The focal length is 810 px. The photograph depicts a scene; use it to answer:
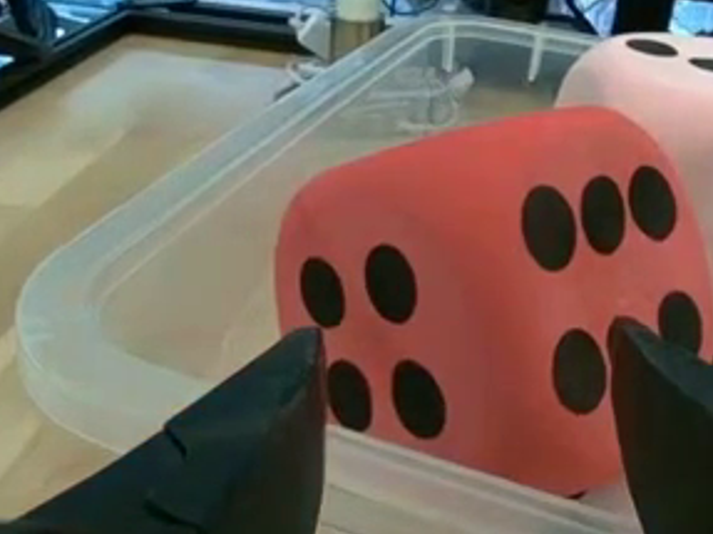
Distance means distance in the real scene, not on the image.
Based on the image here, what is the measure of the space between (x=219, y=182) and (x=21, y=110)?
488mm

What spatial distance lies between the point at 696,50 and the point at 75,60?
2.051 feet

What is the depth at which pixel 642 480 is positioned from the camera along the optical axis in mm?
95

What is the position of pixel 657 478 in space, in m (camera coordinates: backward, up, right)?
(-0.090, -0.024, 0.034)

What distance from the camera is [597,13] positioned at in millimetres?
701

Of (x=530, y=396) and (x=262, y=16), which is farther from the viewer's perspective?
(x=262, y=16)

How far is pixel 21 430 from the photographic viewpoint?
34.6 cm

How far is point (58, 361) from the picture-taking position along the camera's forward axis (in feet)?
0.513

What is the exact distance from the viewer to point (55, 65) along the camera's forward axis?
0.729 metres

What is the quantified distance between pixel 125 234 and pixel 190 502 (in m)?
0.136

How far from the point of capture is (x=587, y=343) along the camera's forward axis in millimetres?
155

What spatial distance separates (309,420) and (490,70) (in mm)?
289

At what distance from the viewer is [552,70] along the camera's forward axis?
34.4 centimetres

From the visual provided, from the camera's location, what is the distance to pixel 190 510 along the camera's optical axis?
2.47 inches

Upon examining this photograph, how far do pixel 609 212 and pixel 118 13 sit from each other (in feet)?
2.666

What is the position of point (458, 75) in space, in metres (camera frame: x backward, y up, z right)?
(-0.356, 0.086, 0.046)

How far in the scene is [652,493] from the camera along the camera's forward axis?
92mm

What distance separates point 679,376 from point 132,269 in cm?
12.9

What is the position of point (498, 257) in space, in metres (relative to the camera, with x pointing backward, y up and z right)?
(-0.148, 0.002, 0.026)
